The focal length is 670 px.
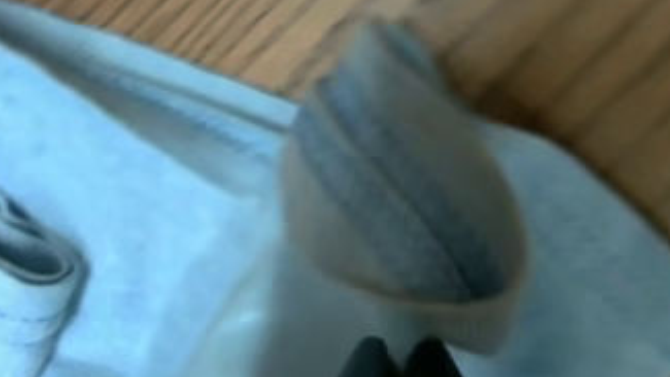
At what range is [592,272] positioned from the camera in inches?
5.30

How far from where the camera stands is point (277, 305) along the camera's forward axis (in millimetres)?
149

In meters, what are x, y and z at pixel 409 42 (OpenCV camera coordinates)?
(0.016, -0.031, 0.139)

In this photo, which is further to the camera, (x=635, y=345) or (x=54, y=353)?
(x=54, y=353)

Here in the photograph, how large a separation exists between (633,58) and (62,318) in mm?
139

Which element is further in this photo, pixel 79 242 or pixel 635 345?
pixel 79 242

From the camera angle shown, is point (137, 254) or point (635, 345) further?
point (137, 254)

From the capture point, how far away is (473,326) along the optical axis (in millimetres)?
137

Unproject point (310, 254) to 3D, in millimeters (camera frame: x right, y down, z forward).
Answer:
(-5, 14, 144)

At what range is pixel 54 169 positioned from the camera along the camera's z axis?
0.16 m

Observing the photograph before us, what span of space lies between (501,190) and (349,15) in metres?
0.05

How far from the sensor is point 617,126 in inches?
5.24

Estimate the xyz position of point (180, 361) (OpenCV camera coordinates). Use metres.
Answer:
(-0.035, 0.039, 0.161)

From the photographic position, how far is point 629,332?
135 millimetres

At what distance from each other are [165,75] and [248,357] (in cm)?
6.5

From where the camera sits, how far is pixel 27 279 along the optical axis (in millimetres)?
154

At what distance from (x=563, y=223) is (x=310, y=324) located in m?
0.06

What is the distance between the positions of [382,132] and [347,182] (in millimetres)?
13

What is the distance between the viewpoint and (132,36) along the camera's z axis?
153 mm

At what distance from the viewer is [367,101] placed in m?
0.14

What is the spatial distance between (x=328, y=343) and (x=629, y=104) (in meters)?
0.08
